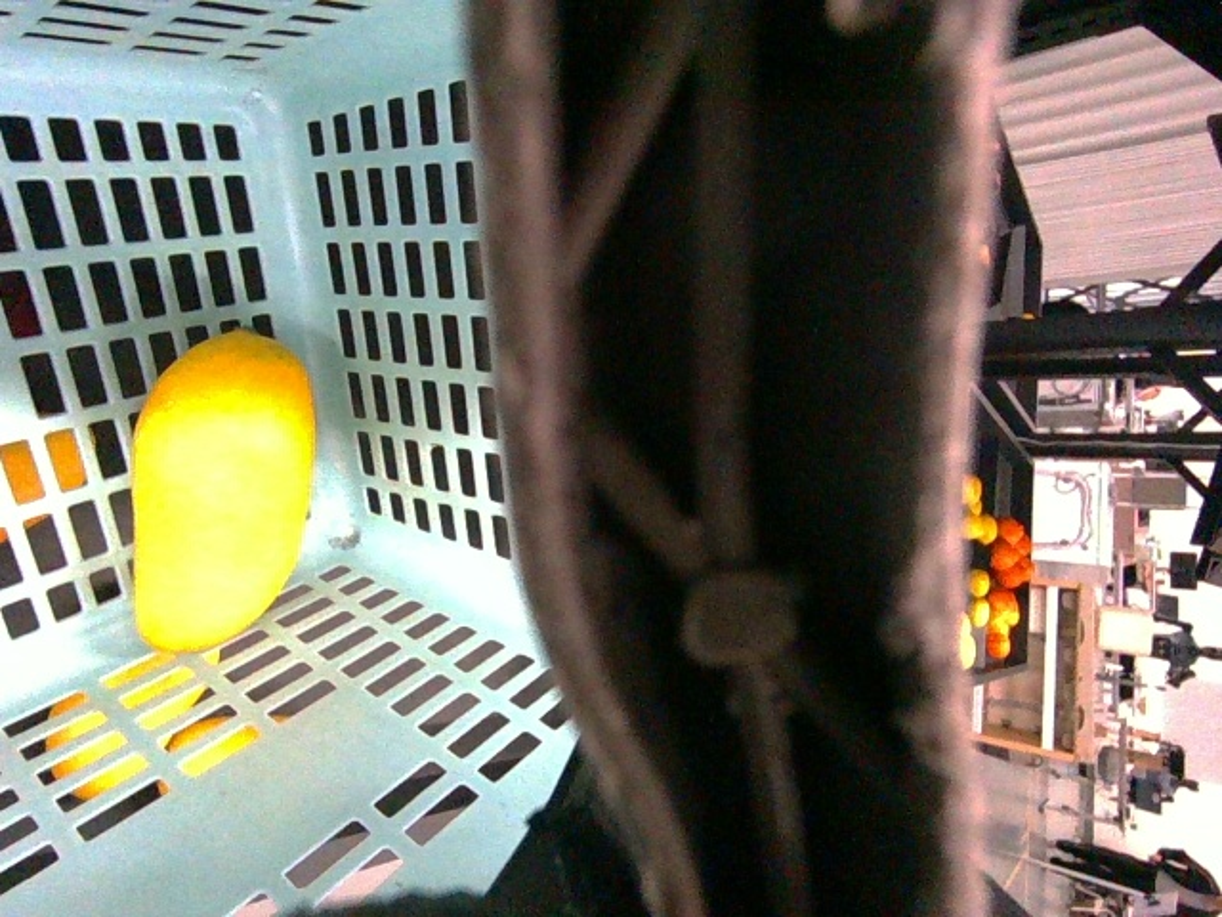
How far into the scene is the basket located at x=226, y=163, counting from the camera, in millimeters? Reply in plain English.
The basket located at x=226, y=163 is at a depth of 282 millimeters.

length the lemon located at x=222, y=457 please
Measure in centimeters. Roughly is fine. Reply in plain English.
The estimated length of the lemon located at x=222, y=457 is 11 centimeters.

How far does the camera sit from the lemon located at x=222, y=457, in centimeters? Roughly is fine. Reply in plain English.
Seen from the camera, the lemon located at x=222, y=457 lies at a depth of 25 centimeters.

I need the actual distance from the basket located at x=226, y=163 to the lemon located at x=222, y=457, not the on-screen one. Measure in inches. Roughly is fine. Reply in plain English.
The distance separating the basket located at x=226, y=163 and the lemon located at x=222, y=457 is roughly 5 inches.

